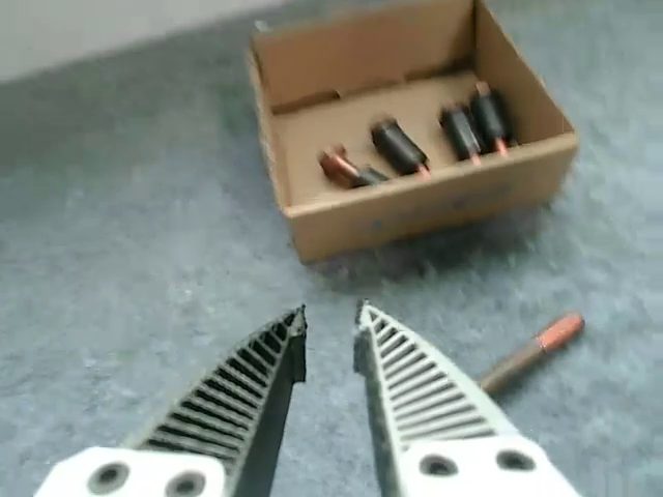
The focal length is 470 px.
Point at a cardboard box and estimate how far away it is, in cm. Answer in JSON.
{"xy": [404, 61], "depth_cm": 32.8}
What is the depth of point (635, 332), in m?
0.23
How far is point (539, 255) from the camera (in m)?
0.25
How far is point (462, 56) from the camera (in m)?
0.33
